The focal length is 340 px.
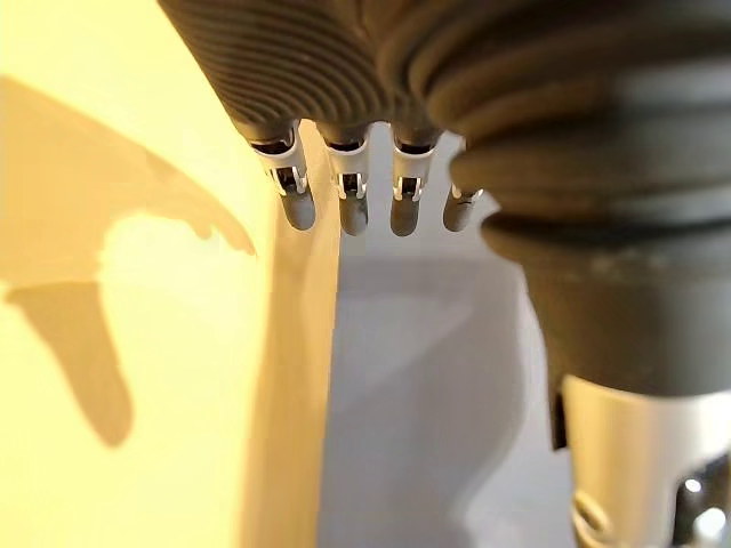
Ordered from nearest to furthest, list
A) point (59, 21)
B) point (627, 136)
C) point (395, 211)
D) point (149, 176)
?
point (627, 136), point (59, 21), point (149, 176), point (395, 211)

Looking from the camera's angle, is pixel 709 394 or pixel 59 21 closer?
pixel 709 394

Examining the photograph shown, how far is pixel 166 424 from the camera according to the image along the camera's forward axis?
0.359 ft

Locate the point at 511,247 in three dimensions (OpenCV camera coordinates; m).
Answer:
(0.024, -0.007, 0.062)

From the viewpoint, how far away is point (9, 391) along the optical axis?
0.065m

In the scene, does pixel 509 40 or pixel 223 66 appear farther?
pixel 223 66

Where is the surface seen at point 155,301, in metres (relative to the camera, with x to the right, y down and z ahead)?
(-0.065, 0.004, 0.102)

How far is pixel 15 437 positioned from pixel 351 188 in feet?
0.418

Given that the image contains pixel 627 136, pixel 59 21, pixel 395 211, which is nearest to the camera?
pixel 627 136

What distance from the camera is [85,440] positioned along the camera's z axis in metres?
0.082

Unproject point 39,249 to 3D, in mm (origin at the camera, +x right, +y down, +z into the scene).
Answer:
(-68, -8, 69)

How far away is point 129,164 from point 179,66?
4.0 cm

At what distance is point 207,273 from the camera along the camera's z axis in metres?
0.126

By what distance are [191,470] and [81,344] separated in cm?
6.9

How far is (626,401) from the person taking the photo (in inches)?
1.95

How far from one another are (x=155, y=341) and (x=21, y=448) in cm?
3.9

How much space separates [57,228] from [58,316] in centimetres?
1.9

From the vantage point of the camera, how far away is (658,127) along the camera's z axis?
4.3cm

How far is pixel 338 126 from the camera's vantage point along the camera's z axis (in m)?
0.101

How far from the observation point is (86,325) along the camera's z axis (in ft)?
0.264

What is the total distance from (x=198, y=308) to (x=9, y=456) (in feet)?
0.207

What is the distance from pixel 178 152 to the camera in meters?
0.108
